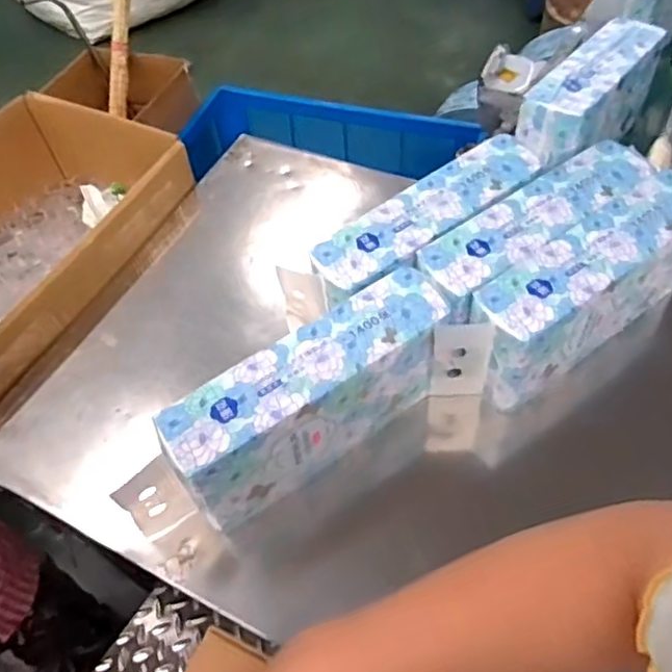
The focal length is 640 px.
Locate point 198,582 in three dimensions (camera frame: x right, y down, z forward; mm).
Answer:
(-156, 277, 737)

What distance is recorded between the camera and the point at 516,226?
0.797m

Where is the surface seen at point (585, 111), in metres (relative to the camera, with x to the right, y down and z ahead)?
(0.325, -0.294, 0.823)

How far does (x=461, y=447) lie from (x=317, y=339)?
341 mm

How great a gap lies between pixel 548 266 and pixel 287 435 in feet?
1.191

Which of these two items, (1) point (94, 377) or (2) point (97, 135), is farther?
(2) point (97, 135)

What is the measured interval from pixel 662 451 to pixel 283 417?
558 millimetres

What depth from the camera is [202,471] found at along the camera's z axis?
25.24 inches

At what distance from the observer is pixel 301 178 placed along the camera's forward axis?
110.8 centimetres

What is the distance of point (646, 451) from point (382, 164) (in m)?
1.199

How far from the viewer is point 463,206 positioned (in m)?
0.819

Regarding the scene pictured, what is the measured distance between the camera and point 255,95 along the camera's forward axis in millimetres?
1844

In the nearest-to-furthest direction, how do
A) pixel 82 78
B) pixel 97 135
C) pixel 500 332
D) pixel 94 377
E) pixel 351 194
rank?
pixel 500 332, pixel 94 377, pixel 351 194, pixel 97 135, pixel 82 78

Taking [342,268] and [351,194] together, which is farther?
[351,194]

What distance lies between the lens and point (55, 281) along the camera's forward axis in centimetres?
92.6

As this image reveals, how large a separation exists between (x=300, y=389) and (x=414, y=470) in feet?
1.133

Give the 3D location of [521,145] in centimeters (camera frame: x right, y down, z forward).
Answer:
(25.9, -26.8, 88.2)

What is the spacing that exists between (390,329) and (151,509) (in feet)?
1.082

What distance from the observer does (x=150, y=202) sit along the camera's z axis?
1.040 m

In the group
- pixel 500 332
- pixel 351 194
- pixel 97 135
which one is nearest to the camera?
pixel 500 332

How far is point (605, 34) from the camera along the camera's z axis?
3.278ft

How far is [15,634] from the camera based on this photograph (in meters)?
0.886

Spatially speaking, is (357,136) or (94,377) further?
(357,136)
